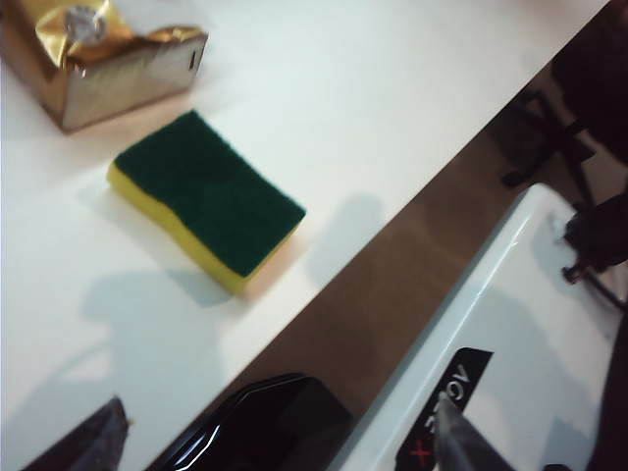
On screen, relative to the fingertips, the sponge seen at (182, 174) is higher.
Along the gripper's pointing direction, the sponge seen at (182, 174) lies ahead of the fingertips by 0.190m.
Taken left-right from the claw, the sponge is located 0.078m to the left.
